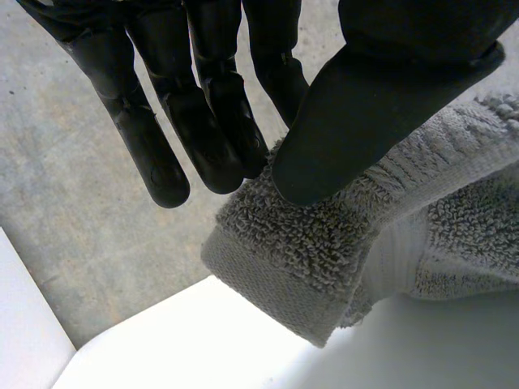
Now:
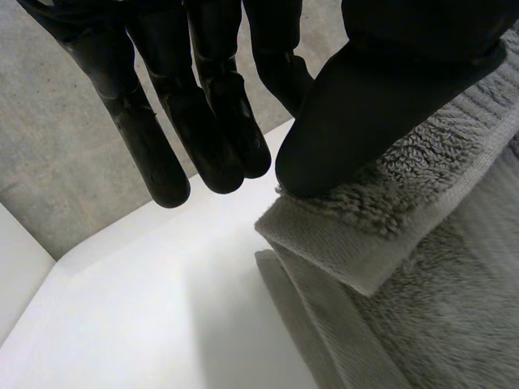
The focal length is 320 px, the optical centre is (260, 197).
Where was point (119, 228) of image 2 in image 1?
[136, 324]
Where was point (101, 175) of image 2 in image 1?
[128, 272]
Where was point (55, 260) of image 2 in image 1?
[76, 349]
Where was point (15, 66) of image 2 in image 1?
[76, 184]
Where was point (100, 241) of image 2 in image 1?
[118, 335]
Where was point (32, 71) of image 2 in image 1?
[87, 188]
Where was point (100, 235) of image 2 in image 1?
[119, 328]
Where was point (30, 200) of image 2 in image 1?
[65, 291]
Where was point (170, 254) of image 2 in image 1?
[175, 363]
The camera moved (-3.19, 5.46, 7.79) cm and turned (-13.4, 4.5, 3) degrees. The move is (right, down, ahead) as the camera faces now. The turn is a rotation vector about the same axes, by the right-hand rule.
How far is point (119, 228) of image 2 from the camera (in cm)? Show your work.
Match in image 1: (136, 324)
Lens distortion: small
Corrected for the turn = (136, 324) rotated by (13.4, -4.5, -3) degrees = (120, 253)
Shift in y = 253 - 228 = 25 px
Pixels from centre = 253 - 197 = 56 px
Depth = (focal length · move down - pixels from centre · move ahead) / shift = (320 · 5.46 - 56 · 7.79) / 25 = (1747.2 - 436.24) / 25 = 1310.96 / 25 = 52.4 cm
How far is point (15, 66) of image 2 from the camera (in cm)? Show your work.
Match in image 1: (76, 184)
Lens distortion: small
Corrected for the turn = (76, 184) rotated by (13.4, -4.5, -3) degrees = (31, 116)
Shift in y = 116 - 66 = 50 px
Pixels from centre = 116 - 197 = -81 px
Depth = (focal length · move down - pixels from centre · move ahead) / shift = (320 · 5.46 - (-81) · 7.79) / 50 = (1747.2 - (-630.99)) / 50 = 2378.19 / 50 = 47.6 cm
